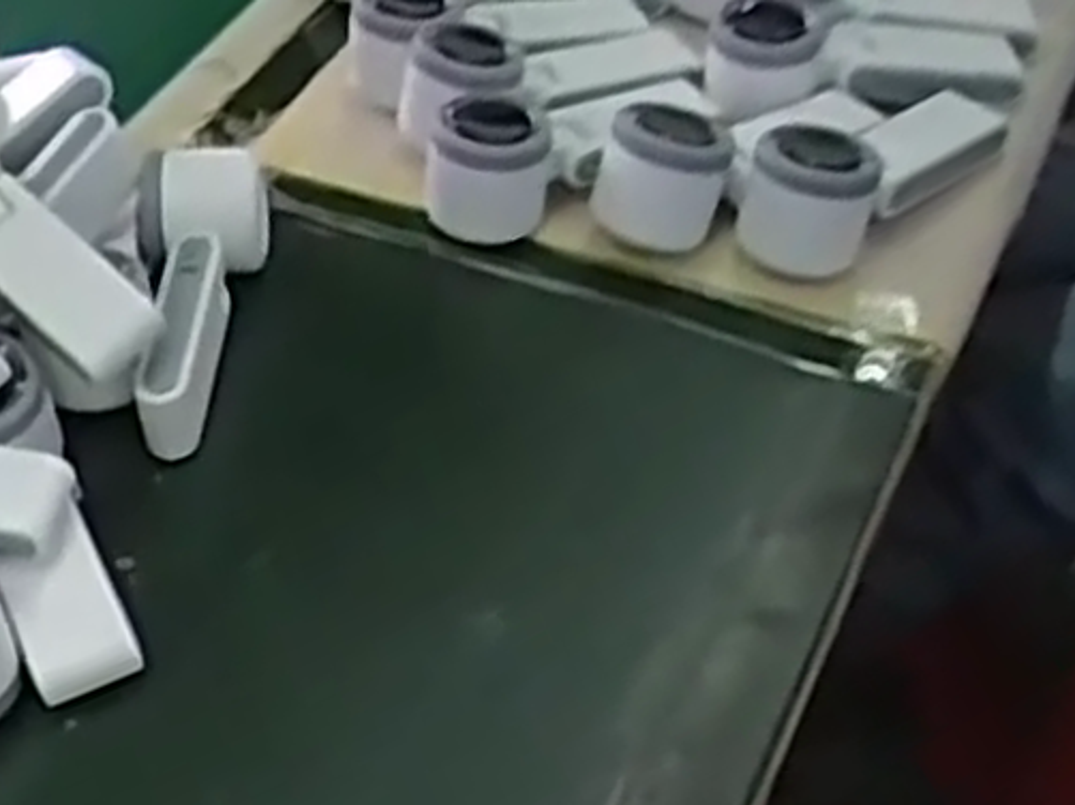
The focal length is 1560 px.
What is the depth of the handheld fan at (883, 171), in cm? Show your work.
Edges: (735, 222), (1006, 120)
True size ≈ 13.8 cm
Apparent size = √((1006 - 735)² + (222 - 120)²) = 290 px
Depth = focal length · true size / apparent size = 1560 · 13.8 / 290 = 74.2 cm
